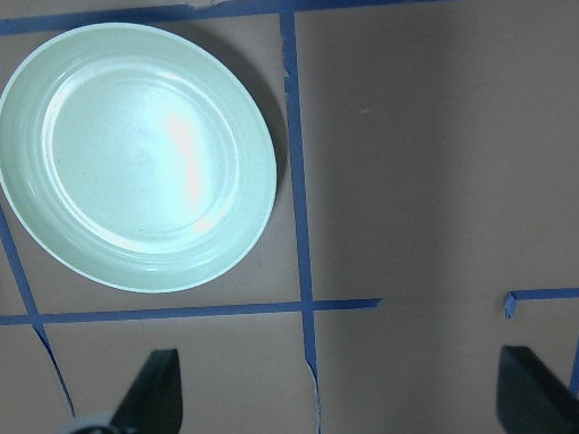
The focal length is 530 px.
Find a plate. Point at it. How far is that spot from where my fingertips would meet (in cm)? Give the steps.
Where the fingertips would meet: pixel (337, 359), depth ≈ 15.9 cm
Plate: pixel (134, 150), depth ≈ 38.2 cm
Ahead = object depth - fingertip depth = 38.2 - 15.9 = 22.3 cm
Right of the fingertips ≈ -13.1 cm
Down from the fingertips ≈ -9.7 cm
Distance = √(ahead² + right² + down²) = √(22.3² + (-13.1)² + (-9.7)²) = 27.6 cm
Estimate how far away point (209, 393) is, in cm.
49.2
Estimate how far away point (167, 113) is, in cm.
36.9
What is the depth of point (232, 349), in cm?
46.7
